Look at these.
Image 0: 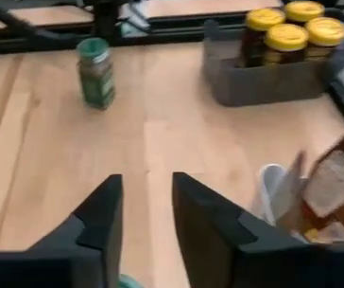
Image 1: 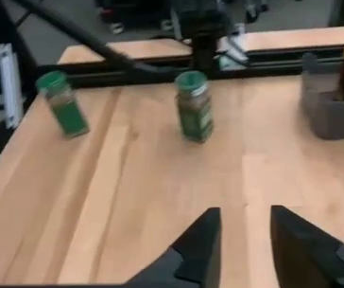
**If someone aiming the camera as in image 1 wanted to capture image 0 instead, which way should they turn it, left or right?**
right

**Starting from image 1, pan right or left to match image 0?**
right

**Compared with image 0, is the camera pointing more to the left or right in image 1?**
left

